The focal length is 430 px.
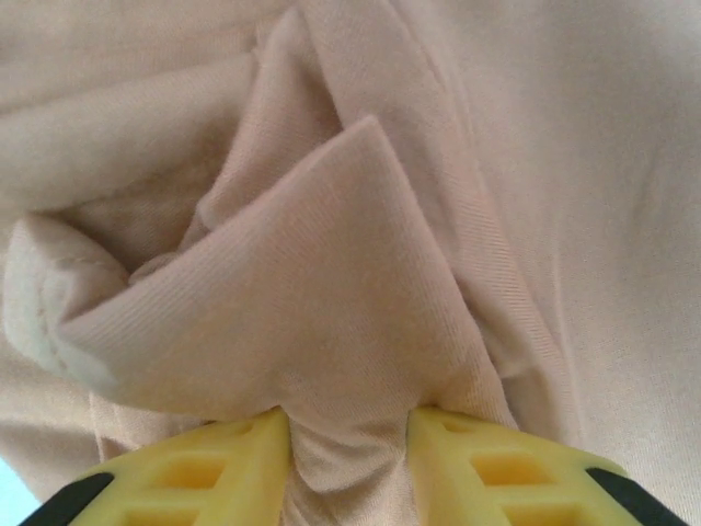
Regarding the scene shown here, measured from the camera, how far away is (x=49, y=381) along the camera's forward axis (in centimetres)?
8.8

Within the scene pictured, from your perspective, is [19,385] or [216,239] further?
[19,385]

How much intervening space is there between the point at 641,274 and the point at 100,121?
0.11m

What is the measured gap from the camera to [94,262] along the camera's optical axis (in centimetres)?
7.7

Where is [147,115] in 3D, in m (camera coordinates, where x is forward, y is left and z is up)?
(0.076, 0.035, 0.027)

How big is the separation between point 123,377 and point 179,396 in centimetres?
1.0

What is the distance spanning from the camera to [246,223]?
69mm

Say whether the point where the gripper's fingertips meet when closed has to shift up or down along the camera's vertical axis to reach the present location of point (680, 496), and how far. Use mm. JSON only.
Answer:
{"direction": "down", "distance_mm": 22}

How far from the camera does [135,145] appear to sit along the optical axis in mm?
77

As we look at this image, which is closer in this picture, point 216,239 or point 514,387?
point 216,239

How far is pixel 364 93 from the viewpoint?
0.250ft

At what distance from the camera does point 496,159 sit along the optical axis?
0.09 metres

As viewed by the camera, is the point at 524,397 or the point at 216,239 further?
the point at 524,397

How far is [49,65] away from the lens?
0.08 metres

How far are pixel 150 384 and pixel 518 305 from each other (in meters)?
0.07

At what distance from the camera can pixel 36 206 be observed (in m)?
0.08

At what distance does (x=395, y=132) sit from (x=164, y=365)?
0.185ft

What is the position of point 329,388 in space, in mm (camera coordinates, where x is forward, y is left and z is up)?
(81, 3, -23)

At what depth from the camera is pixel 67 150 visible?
0.08m

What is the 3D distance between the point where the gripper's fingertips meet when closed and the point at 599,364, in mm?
57

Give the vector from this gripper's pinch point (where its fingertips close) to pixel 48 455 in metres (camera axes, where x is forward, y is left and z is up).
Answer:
(0.000, 0.065, -0.006)

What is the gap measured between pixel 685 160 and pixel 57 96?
0.392 feet

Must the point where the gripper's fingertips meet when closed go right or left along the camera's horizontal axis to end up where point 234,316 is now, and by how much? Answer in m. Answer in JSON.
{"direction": "left", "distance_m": 0.019}

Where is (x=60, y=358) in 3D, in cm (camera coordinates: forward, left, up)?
(7.5, 5.0, -1.7)

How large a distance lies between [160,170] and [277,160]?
2.3cm
